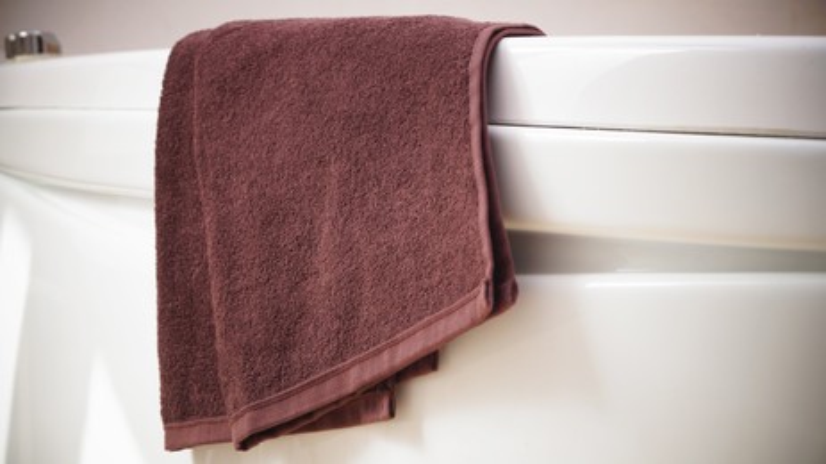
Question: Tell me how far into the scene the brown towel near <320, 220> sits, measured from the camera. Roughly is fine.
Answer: 0.96 metres

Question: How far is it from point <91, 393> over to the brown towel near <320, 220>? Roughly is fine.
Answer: 0.40 metres

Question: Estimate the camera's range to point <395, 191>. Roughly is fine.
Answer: 0.93 metres

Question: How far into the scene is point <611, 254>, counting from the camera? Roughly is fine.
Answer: 0.93 metres

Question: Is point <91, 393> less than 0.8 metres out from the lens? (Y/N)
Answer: N

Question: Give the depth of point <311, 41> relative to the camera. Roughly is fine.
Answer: 0.99 metres

